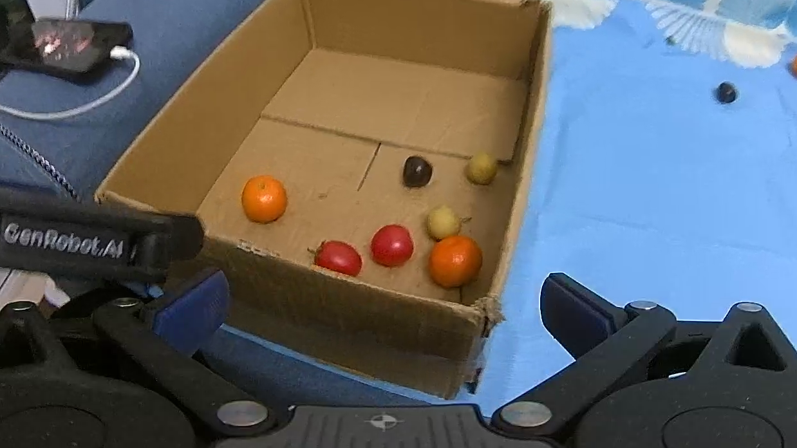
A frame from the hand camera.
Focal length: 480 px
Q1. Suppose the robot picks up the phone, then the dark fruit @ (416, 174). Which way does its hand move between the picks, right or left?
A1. right

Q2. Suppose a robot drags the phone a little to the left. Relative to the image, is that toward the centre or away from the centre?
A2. away from the centre

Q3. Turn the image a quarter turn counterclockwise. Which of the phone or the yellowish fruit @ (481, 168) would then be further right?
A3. the yellowish fruit

